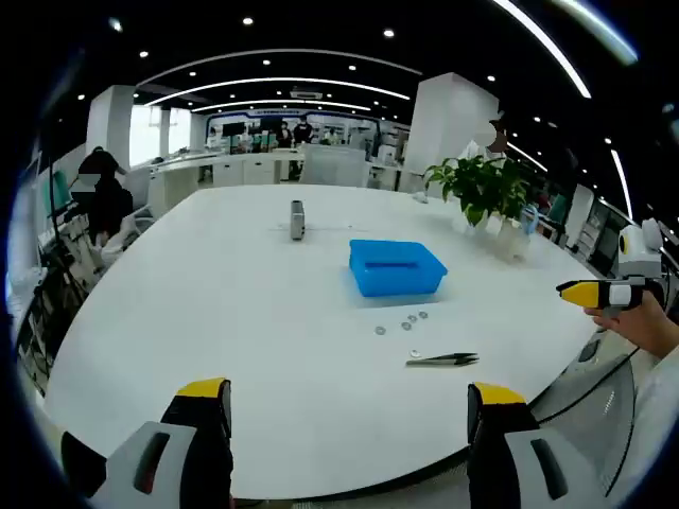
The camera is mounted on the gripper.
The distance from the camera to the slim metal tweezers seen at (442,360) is 28.5 cm.
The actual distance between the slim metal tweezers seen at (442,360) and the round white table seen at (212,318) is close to 35.8 cm.
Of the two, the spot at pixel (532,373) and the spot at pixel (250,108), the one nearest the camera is the spot at pixel (532,373).
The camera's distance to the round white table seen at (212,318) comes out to 30.7 cm.
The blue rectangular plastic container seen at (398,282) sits 38.4 cm from the camera.
